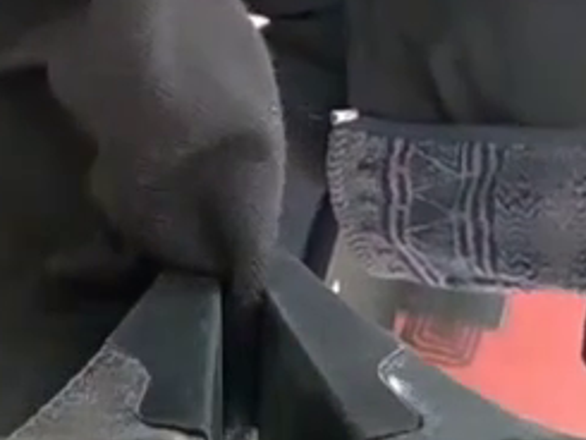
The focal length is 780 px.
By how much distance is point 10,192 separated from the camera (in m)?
0.129

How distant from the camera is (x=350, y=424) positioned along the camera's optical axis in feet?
0.211

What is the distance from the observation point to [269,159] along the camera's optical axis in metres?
0.102

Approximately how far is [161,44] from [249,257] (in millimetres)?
30

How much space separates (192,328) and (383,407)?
0.073ft

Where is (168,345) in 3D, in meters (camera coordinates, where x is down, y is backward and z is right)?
(0.012, -0.076, -0.012)

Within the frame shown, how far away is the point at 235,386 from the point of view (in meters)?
0.095

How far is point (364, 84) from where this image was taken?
844mm

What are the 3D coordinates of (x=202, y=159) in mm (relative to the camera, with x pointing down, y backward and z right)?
(-8, -98, -12)

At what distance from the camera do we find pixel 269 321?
0.087m

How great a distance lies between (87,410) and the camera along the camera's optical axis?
2.47 inches

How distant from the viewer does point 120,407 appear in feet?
0.208

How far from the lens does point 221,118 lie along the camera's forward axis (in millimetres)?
98

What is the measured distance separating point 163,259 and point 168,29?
0.031m

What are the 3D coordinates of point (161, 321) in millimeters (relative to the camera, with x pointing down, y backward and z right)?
(11, -81, -14)
